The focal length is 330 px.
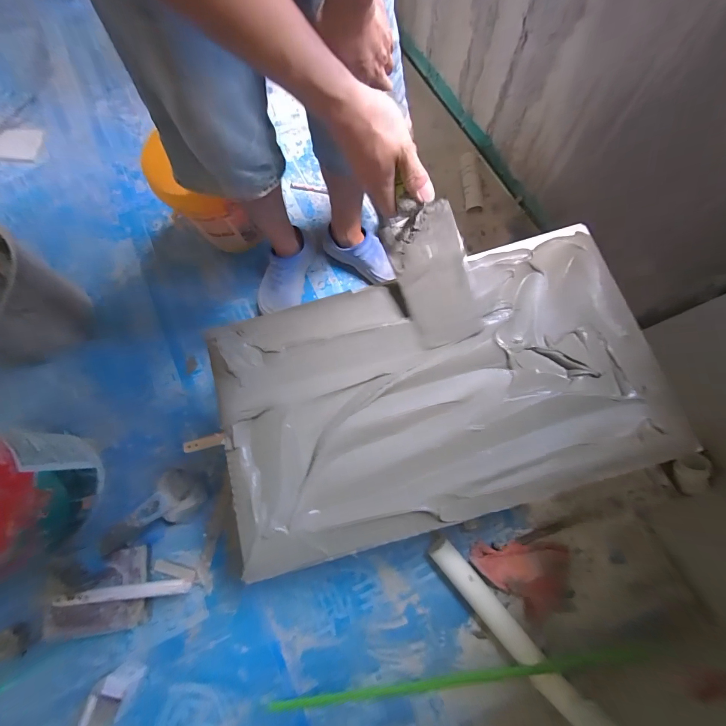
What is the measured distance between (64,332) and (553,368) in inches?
40.86

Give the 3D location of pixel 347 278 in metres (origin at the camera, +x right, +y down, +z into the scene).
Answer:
(-0.041, -0.228, 0.884)

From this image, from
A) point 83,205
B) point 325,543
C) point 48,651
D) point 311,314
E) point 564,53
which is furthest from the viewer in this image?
point 83,205

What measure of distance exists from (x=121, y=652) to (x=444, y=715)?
27.42 inches

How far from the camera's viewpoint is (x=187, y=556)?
75.2 cm

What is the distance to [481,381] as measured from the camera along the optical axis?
1.463 ft

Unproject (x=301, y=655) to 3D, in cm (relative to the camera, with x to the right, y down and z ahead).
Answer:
(-12.9, 61.9, 69.4)

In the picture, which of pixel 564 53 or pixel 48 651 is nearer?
pixel 564 53

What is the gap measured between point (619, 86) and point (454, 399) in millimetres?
609

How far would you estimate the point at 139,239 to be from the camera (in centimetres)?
96.8

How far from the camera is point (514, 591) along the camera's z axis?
681mm

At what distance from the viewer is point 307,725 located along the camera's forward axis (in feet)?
2.130

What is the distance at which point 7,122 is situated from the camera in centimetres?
108.6

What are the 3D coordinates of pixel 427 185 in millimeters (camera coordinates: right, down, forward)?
(71, -194, 358)

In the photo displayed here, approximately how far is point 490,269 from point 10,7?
6.320 ft

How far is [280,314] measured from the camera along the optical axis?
500 mm

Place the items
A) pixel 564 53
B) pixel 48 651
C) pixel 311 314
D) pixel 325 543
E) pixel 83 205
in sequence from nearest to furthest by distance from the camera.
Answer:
pixel 325 543 < pixel 311 314 < pixel 564 53 < pixel 48 651 < pixel 83 205

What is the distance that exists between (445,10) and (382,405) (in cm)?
100.6

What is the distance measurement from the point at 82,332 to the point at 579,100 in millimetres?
1212

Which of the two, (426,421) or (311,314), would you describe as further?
(311,314)

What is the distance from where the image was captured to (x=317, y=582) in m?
0.733

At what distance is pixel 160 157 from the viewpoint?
28.28 inches

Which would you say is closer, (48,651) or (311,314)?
(311,314)
